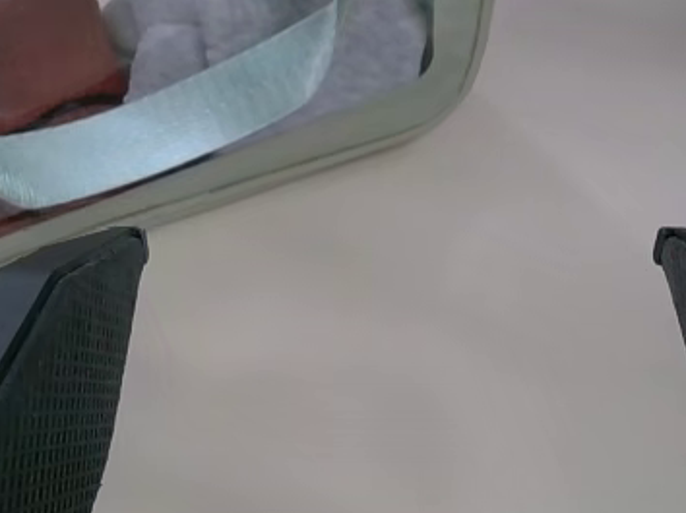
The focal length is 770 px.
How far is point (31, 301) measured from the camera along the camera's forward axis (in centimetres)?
7.2

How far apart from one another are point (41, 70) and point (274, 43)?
0.242 feet

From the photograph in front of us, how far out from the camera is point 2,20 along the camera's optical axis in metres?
0.224

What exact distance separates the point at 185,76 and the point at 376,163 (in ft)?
0.288

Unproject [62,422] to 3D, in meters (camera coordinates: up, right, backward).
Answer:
(-0.016, -0.027, -0.075)

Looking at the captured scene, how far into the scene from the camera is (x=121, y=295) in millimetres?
92

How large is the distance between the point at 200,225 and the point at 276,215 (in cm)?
2.6

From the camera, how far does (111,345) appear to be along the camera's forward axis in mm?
89

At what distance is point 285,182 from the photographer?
27.5 centimetres

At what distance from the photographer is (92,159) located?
204mm

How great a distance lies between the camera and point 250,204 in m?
0.271

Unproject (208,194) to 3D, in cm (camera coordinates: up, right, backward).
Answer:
(2.1, -4.6, -26.0)

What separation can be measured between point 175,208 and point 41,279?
0.608 feet

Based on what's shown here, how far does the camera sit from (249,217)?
0.268m

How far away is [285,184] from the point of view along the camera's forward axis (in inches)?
10.88

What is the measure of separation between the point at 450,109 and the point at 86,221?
0.452 feet

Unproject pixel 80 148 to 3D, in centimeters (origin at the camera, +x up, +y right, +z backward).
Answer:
(2.9, -7.1, -20.2)

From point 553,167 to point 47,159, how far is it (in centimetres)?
18.0
